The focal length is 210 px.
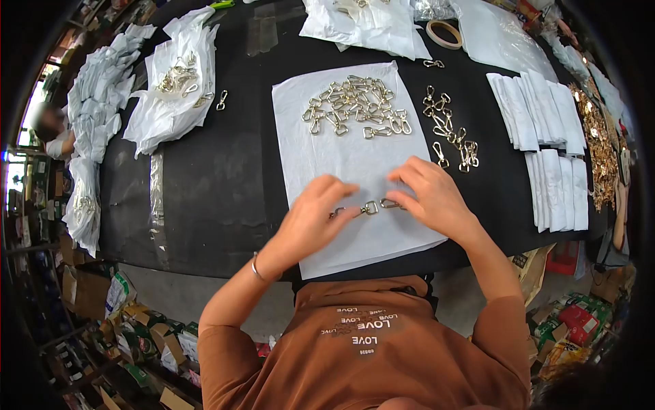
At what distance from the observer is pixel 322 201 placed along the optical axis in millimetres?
276

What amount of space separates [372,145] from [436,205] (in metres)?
0.149

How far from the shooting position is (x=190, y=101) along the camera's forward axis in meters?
0.347

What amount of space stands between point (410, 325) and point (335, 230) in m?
0.179

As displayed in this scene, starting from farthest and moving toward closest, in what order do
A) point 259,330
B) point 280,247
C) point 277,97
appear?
point 259,330, point 277,97, point 280,247

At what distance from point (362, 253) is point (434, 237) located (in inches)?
5.05

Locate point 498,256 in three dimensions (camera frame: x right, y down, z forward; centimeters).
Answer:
(28.6, 7.1, 24.7)

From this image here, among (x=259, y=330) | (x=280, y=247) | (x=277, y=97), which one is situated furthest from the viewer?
(x=259, y=330)

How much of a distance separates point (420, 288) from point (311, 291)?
0.787 feet

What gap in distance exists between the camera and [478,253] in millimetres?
251

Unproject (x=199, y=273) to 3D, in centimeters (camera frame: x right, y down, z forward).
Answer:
(-26.8, 13.2, 38.8)

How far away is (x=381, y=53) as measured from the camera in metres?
0.316

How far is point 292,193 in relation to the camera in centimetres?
35.0

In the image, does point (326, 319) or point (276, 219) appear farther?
point (276, 219)

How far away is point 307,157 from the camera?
0.347 m

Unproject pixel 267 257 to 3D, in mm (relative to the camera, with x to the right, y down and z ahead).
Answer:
(-81, 64, 293)

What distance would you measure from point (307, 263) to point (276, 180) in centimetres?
15.1

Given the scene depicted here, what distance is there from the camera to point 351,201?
0.338 m

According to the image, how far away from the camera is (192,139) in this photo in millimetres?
372

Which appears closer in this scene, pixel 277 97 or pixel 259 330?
pixel 277 97

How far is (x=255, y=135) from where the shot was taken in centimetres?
35.9

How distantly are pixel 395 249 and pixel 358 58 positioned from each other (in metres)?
0.367
